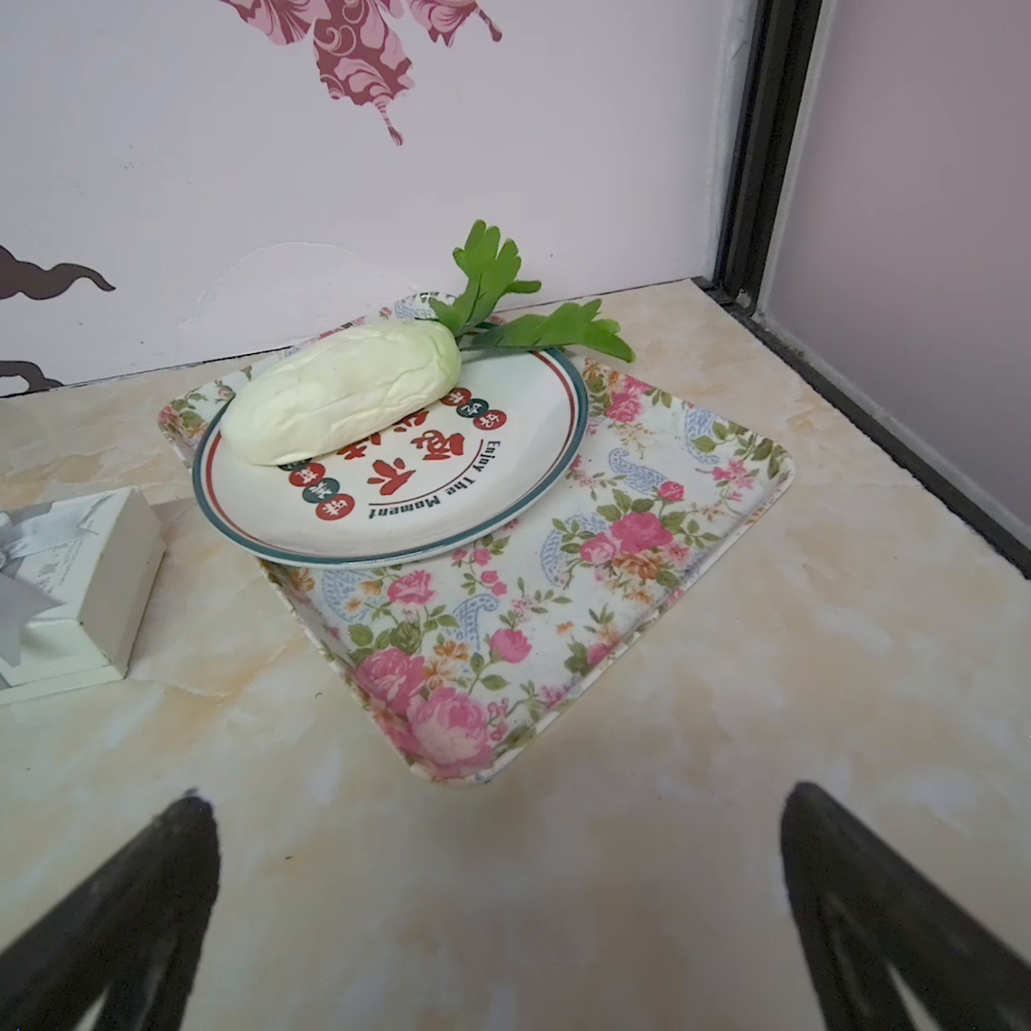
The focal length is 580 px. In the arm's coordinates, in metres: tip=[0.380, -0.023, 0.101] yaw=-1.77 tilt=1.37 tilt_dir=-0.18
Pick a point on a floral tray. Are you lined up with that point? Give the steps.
Floral tray: pixel (471, 638)
Going straight down, the gripper lands at: (532, 1001)
Error right in the picture ≈ -0.019 m
Error up in the picture ≈ 0.106 m
Picture right, in the arm's axes = (cos(yaw), sin(yaw)) = (cos(-1.77), sin(-1.77)) = (-0.198, -0.980)
Picture up, in the arm's axes = (-sin(yaw), cos(yaw)) = (0.980, -0.198)
Move = error right × picture right + error up × picture up = -0.019 × (-0.198, -0.980) + 0.106 × (0.980, -0.198) = (0.108, -0.002) m
New position = tip + move = (0.380, -0.023) + (0.108, -0.002) = (0.488, -0.025) m
Length of the move = √(0.108² + (-0.002)²) = 0.108 m
Lined up (within 0.02 m)? 0.108 ≥ 0.02, so no
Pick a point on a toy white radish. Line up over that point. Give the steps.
Toy white radish: pixel (339, 392)
Going straight down, the gripper lands at: (532, 1001)
Error right in the picture ≈ -0.086 m
Error up in the picture ≈ 0.218 m
Picture right, in the arm's axes = (cos(yaw), sin(yaw)) = (cos(-1.77), sin(-1.77)) = (-0.198, -0.980)
Picture up, in the arm's axes = (-sin(yaw), cos(yaw)) = (0.980, -0.198)
Move = error right × picture right + error up × picture up = -0.086 × (-0.198, -0.980) + 0.218 × (0.980, -0.198) = (0.231, 0.041) m
New position = tip + move = (0.380, -0.023) + (0.231, 0.041) = (0.611, 0.018) m
Length of the move = √(0.231² + 0.041²) = 0.235 m
Lined up already (within 0.02 m)? 0.235 ≥ 0.02, so no
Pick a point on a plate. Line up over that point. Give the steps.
Plate: pixel (419, 488)
Going straight down, the gripper lands at: (532, 1001)
Error right in the picture ≈ -0.048 m
Error up in the picture ≈ 0.186 m
Picture right, in the arm's axes = (cos(yaw), sin(yaw)) = (cos(-1.77), sin(-1.77)) = (-0.198, -0.980)
Picture up, in the arm's axes = (-sin(yaw), cos(yaw)) = (0.980, -0.198)
Move = error right × picture right + error up × picture up = -0.048 × (-0.198, -0.980) + 0.186 × (0.980, -0.198) = (0.192, 0.010) m
New position = tip + move = (0.380, -0.023) + (0.192, 0.010) = (0.572, -0.013) m
Length of the move = √(0.192² + 0.010²) = 0.192 m
Lined up already (within 0.02 m)? 0.192 ≥ 0.02, so no
